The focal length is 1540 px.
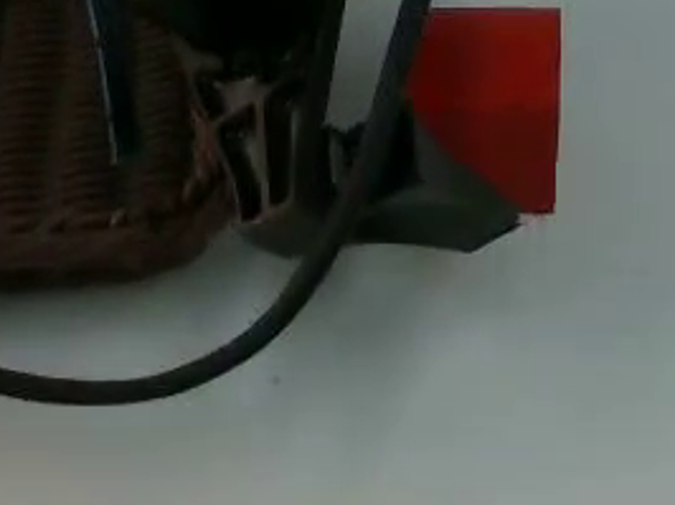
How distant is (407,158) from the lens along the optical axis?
38.5cm

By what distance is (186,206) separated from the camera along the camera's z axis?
0.45 metres

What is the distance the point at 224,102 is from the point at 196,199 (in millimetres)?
56

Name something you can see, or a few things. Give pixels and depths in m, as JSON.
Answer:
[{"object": "red cube", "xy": [496, 102], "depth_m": 0.469}]

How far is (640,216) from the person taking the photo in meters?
0.50

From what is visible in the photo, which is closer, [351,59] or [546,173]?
[546,173]

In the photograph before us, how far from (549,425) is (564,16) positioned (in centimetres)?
18.3

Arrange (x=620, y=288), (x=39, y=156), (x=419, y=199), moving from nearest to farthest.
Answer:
(x=419, y=199), (x=620, y=288), (x=39, y=156)

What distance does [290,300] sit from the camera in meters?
0.40

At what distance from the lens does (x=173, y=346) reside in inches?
19.10

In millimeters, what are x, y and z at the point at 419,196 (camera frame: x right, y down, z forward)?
(20, -14, 379)

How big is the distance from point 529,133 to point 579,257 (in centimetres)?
4.7

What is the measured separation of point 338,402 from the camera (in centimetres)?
46.6

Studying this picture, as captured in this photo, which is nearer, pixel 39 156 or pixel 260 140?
pixel 260 140

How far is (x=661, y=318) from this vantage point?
477 mm

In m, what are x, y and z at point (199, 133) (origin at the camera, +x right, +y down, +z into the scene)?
(-0.041, -0.036, 0.465)

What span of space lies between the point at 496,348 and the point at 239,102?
13.0 cm

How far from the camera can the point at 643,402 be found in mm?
457
